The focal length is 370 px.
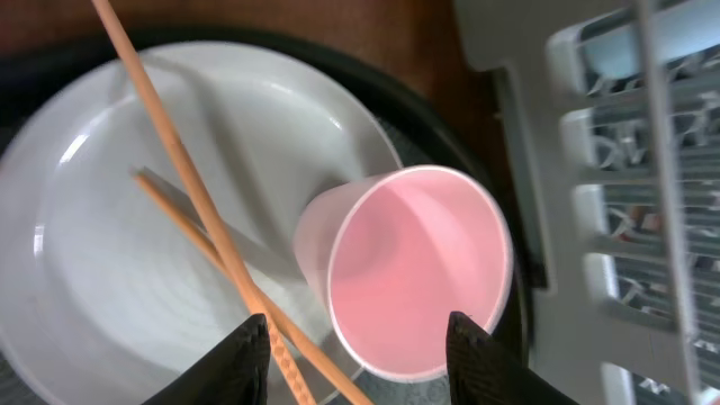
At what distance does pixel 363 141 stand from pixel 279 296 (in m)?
0.096

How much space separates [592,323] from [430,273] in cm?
12.3

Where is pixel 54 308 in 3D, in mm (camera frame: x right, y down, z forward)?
(-130, 45, 153)

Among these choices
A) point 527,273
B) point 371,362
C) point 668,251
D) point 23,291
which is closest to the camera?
point 371,362

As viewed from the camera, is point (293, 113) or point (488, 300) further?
point (293, 113)

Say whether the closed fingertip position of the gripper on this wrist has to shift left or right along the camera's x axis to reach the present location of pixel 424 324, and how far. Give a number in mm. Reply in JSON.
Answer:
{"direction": "right", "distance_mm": 28}

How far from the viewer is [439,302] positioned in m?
0.160

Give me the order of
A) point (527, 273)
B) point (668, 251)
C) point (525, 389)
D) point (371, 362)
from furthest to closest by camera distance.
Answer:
point (527, 273) > point (668, 251) > point (371, 362) > point (525, 389)

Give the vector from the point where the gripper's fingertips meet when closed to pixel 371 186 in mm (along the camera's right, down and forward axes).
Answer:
(5, -39, 28)

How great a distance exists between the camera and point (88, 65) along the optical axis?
15.1 centimetres

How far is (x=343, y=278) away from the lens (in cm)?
20.7

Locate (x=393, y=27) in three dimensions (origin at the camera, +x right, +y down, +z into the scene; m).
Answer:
(0.020, -0.107, 0.221)

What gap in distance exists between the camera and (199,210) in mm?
157

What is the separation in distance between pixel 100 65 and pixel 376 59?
0.454ft

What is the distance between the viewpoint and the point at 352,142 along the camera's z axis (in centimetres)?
20.2

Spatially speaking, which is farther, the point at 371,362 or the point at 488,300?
the point at 488,300

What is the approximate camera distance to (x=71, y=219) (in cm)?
15.7

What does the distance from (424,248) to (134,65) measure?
148 mm

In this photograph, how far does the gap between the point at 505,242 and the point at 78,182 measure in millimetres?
181

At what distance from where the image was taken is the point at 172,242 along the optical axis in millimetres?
177

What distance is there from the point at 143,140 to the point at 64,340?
0.092m

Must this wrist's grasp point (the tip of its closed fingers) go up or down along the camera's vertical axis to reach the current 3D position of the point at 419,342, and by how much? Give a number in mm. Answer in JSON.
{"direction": "down", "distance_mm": 22}

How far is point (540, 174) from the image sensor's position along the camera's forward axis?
8.61 inches

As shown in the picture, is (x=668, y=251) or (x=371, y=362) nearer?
(x=371, y=362)

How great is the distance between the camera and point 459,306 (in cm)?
15.2

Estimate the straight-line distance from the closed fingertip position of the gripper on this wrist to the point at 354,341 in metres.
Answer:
0.034

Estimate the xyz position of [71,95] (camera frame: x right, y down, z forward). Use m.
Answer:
(-0.114, -0.043, 0.143)
